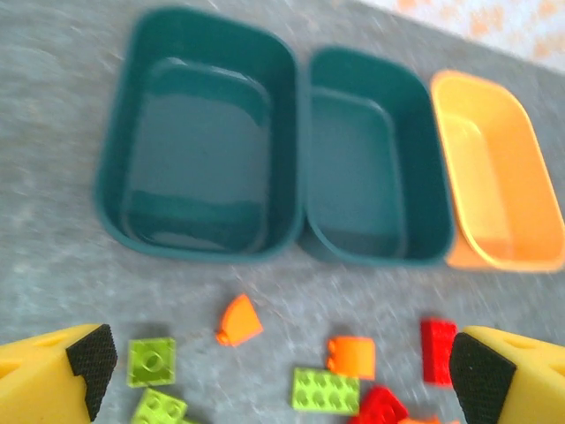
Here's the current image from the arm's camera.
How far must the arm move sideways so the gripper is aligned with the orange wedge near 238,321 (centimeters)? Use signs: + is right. -3.6
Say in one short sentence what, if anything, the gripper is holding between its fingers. The gripper is not holding anything between its fingers.
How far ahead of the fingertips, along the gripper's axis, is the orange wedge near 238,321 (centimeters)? 14.7
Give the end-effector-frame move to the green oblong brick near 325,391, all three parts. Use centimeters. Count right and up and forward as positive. [+3.9, -20.6, +13.9]
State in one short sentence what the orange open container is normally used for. It is normally used for holding or storing small items.
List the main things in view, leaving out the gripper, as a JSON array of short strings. ["large dark teal bin", "smaller dark teal bin", "orange bin", "green toy bricks", "orange wedge-shaped piece", "orange block", "red toy bricks", "grey patterned surface"]
